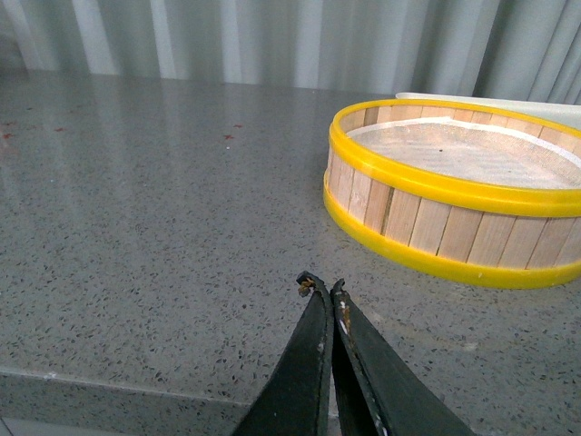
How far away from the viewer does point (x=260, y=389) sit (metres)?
Its depth is about 0.16 m.
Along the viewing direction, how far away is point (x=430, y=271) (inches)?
Its depth is about 9 in.
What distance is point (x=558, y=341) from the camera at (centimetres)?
Around 19 cm.
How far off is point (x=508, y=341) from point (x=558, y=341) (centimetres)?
Roughly 3 cm.
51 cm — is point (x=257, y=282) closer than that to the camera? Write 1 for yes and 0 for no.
1
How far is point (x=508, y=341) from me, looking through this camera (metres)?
Close to 0.19 m.
